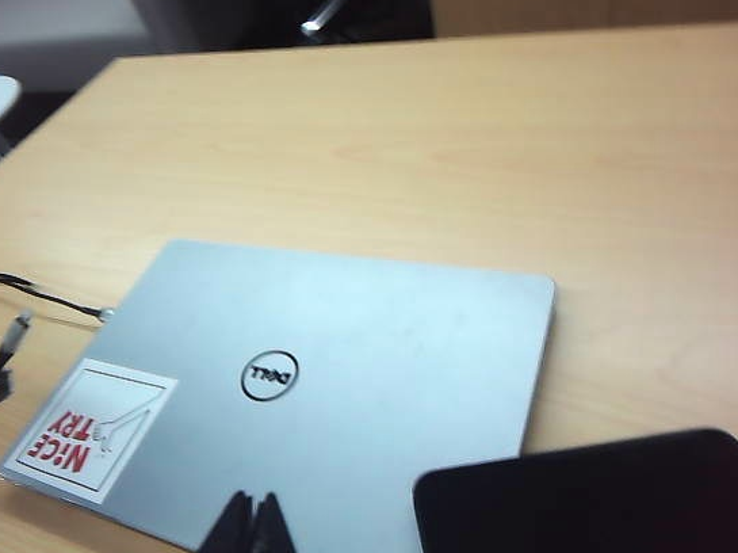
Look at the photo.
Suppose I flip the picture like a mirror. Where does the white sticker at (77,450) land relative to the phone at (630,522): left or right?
Right
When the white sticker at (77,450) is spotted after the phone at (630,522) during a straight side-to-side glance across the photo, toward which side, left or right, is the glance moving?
Left
